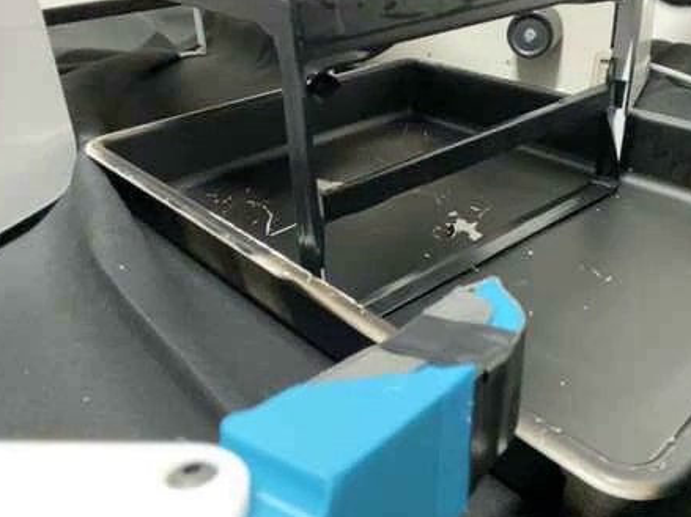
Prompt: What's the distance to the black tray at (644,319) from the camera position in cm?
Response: Around 31.0 centimeters.

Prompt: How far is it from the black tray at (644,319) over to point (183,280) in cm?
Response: 21.9 centimeters or so.

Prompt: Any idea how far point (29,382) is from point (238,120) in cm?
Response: ~22.3 centimeters

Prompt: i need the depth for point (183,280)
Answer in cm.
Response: The depth is 35.6 centimeters.

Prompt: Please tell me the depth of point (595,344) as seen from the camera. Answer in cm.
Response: That's 29.8 centimeters.

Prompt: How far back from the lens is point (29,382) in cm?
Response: Maybe 30.1 centimeters.

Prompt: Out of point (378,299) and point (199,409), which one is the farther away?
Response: Point (378,299) lies farther out.

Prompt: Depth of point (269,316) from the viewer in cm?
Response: Close to 32.5 centimeters.

